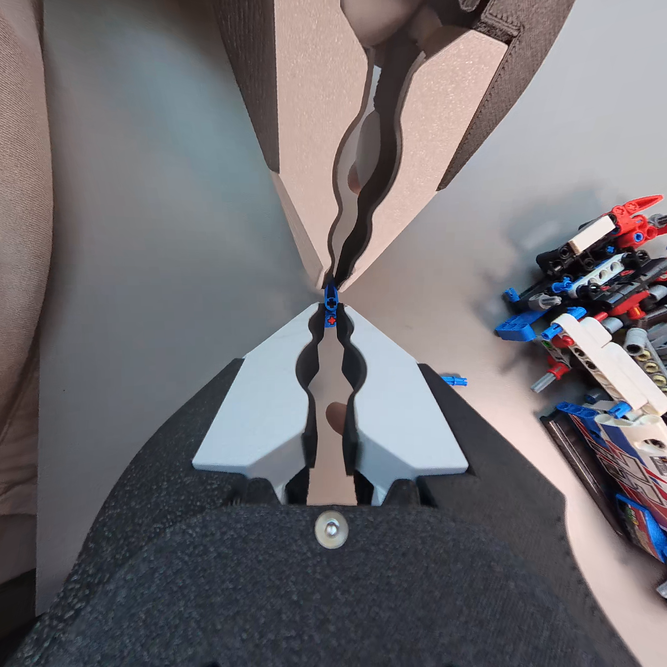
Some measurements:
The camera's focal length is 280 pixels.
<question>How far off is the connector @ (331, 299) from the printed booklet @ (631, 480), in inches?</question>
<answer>7.7 inches.</answer>
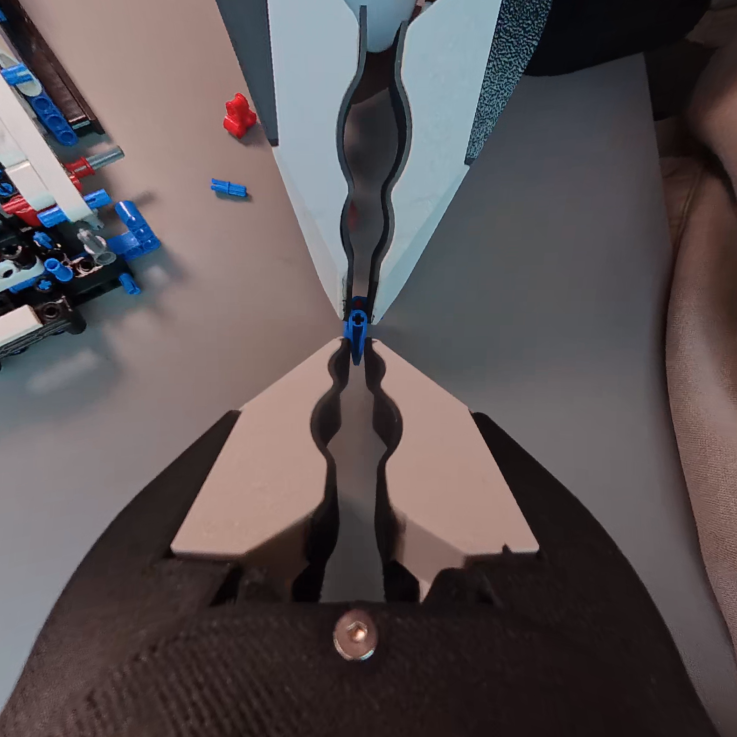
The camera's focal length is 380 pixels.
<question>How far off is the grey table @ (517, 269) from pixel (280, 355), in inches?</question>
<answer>5.0 inches.</answer>
